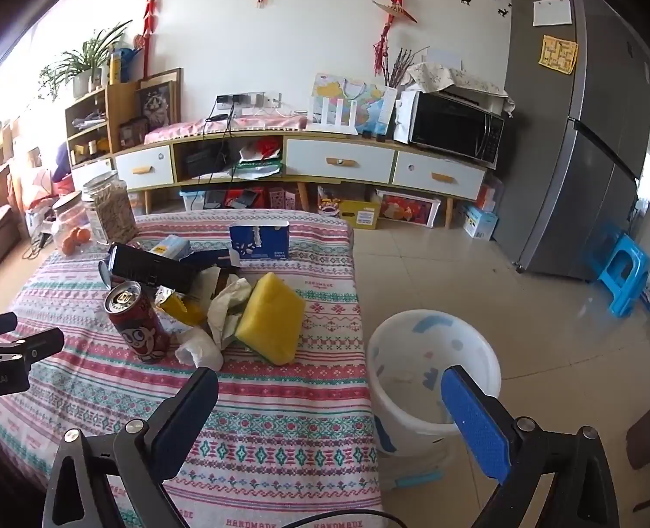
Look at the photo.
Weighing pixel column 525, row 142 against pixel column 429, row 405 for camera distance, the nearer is pixel column 429, row 405.
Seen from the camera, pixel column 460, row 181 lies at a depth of 114.8 centimetres.
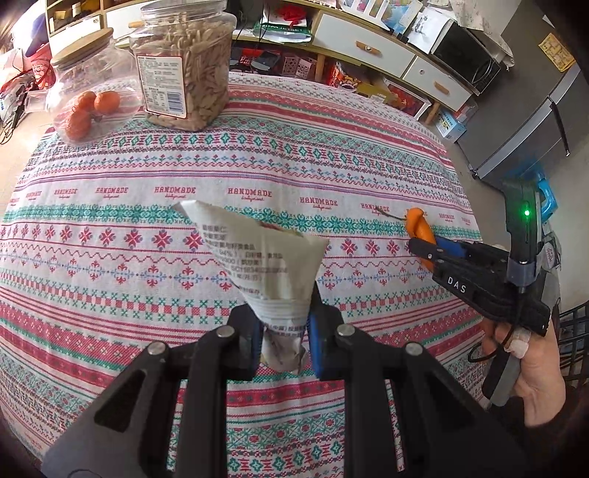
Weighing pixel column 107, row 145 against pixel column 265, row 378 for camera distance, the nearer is pixel column 265, row 378.
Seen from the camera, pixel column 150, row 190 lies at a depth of 18.2 centimetres.
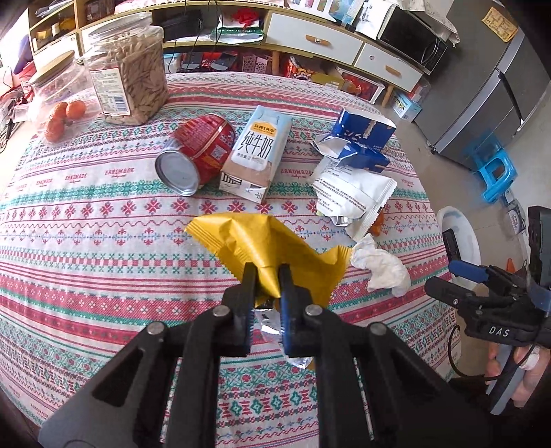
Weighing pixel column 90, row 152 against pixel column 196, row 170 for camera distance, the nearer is pixel column 196, row 170.
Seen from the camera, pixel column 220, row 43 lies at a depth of 68.0 centimetres.
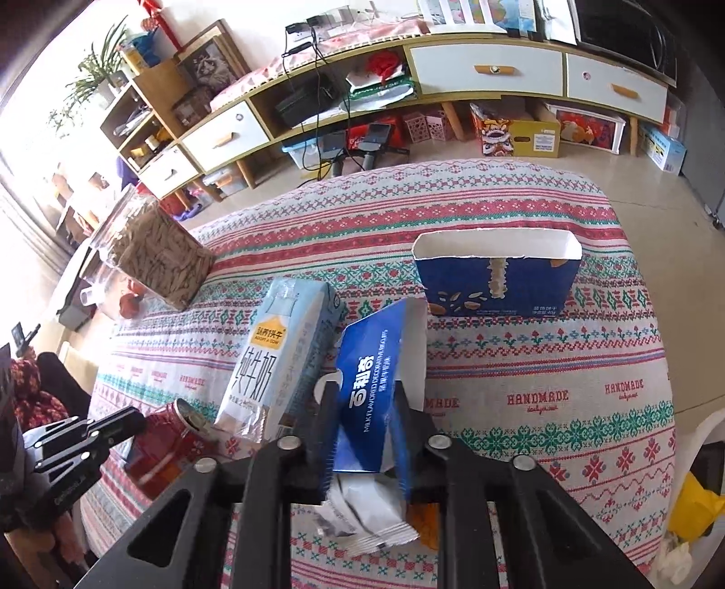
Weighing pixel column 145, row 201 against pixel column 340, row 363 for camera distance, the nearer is pixel column 340, row 363.
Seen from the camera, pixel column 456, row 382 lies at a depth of 16.0 centimetres.
